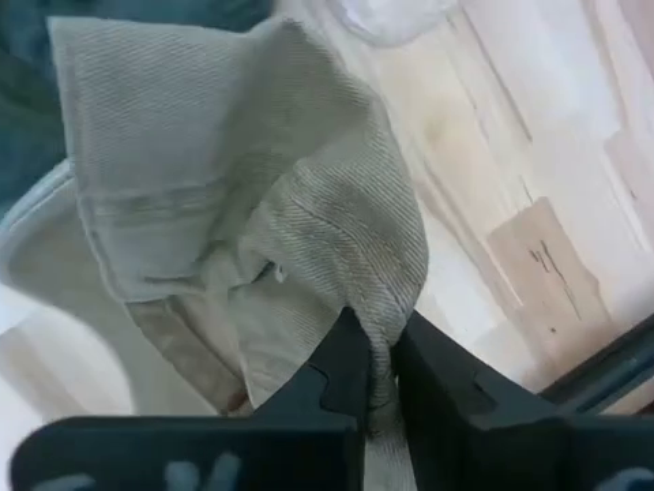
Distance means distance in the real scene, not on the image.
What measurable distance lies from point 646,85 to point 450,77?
0.120 meters

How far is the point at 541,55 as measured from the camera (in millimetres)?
243

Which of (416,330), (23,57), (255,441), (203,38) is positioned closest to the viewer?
(255,441)

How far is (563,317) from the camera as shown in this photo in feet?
0.891

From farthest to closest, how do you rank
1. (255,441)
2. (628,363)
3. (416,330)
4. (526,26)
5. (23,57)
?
(628,363) > (526,26) > (23,57) > (416,330) > (255,441)

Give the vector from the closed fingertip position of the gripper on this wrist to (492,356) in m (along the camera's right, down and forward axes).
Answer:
(0.089, 0.050, 0.162)

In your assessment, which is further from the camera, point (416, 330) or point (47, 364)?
point (47, 364)

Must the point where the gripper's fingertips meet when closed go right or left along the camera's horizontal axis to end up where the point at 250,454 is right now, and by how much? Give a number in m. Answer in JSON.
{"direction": "left", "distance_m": 0.020}

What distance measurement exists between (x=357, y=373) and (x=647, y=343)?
0.286 meters

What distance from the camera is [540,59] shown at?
24.3 cm

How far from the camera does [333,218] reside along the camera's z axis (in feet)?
0.353

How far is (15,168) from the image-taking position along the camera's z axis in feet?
0.684

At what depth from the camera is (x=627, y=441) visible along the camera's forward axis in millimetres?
35

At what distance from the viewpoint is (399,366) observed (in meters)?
0.088

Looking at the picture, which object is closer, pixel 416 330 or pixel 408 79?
pixel 416 330

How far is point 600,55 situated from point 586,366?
7.39 inches

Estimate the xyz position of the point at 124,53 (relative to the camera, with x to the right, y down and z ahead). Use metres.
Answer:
(-0.051, -0.048, 0.112)

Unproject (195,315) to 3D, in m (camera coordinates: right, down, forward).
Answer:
(-0.066, 0.035, 0.224)

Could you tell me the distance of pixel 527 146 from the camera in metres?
0.251

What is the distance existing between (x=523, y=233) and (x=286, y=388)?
23.1 cm

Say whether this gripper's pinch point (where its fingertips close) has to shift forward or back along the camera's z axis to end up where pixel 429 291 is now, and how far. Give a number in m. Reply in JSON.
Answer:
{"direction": "forward", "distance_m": 0.151}

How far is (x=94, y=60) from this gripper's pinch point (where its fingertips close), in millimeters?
96

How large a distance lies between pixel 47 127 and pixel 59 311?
0.096 metres

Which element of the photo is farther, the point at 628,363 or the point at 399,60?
the point at 628,363

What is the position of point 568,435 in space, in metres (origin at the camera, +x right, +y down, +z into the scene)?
(0.020, 0.016, 0.035)

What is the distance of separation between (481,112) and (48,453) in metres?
0.253

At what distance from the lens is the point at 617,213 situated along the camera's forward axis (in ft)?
0.865
